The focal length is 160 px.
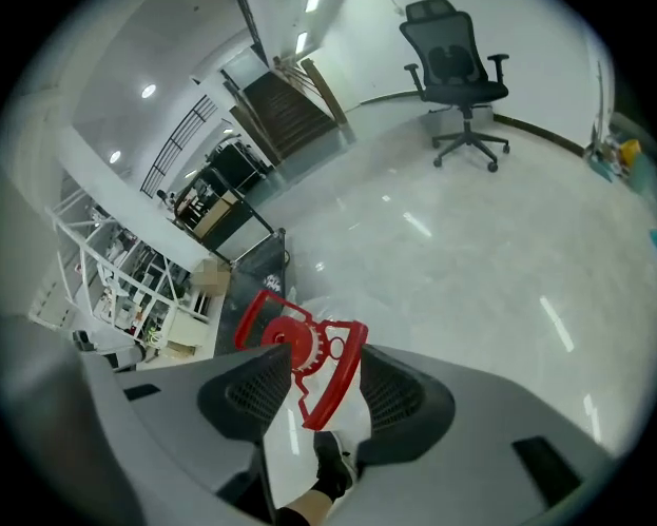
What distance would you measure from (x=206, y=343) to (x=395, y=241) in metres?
1.83

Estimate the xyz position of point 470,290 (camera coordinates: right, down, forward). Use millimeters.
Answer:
(540, 99, 486)

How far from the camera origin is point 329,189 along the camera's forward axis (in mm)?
1354

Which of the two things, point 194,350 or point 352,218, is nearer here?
point 352,218

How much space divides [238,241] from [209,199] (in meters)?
2.38

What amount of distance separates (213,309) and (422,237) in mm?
1964

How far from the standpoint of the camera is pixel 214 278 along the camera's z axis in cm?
129.0

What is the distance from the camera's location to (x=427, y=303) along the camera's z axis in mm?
555

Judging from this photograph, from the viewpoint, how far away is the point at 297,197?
53.50 inches

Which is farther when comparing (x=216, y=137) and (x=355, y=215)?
(x=216, y=137)

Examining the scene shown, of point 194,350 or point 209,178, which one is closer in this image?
point 194,350

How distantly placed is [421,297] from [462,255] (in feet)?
0.87

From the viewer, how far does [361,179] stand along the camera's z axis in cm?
132.3

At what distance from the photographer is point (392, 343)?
0.54 m

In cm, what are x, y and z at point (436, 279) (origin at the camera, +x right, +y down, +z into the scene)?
(44.0, 6.6, 58.2)

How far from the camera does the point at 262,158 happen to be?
8.038ft

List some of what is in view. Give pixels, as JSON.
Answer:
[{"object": "red handle", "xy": [337, 374]}]

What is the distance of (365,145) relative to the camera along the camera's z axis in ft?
3.72
